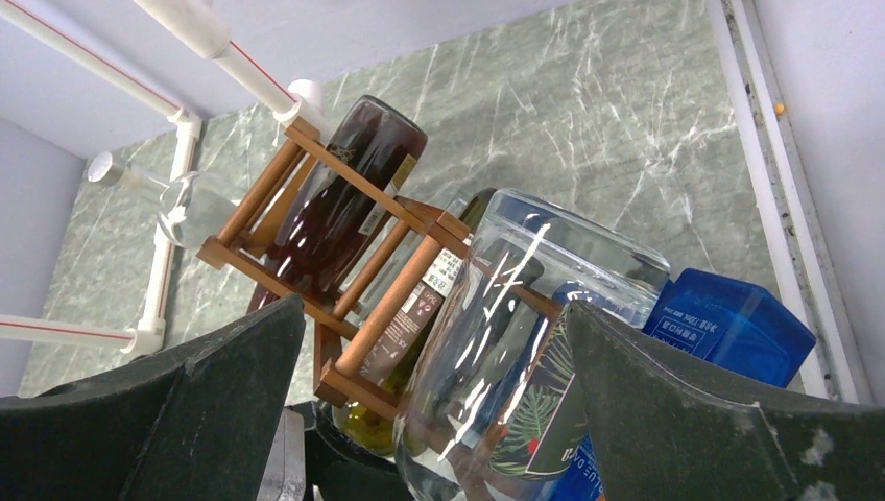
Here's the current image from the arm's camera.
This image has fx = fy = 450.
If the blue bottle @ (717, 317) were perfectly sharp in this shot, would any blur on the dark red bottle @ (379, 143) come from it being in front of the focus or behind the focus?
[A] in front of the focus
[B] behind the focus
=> [B] behind the focus
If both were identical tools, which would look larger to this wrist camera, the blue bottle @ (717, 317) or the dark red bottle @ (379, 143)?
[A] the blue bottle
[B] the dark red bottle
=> [A] the blue bottle
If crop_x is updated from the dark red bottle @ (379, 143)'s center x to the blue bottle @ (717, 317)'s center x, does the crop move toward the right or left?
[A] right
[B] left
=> [A] right
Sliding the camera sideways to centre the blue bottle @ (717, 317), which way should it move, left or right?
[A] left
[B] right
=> [B] right
